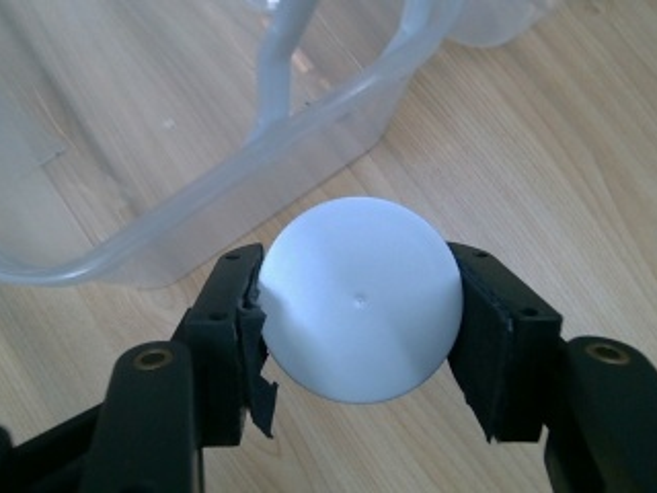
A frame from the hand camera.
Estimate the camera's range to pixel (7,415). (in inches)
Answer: roughly 8.2 inches
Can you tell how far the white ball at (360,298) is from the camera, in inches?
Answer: roughly 3.4 inches
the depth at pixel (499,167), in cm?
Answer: roughly 25.0 centimeters
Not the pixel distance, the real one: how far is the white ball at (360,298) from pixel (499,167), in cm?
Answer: roughly 19.4 centimeters
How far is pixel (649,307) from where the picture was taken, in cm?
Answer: roughly 24.3 centimeters
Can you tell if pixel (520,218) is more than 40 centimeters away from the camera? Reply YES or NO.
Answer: NO
